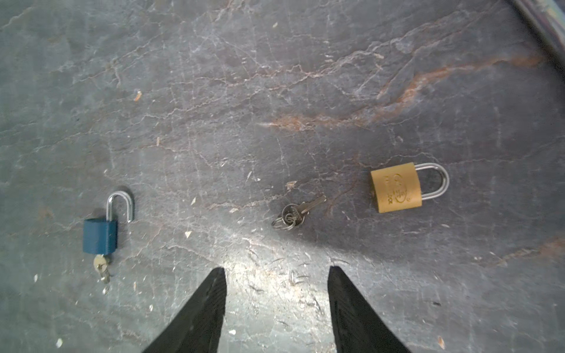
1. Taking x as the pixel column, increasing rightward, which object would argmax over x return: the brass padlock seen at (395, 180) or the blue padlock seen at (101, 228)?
the brass padlock
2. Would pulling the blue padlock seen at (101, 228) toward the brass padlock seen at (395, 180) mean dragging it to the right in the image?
yes
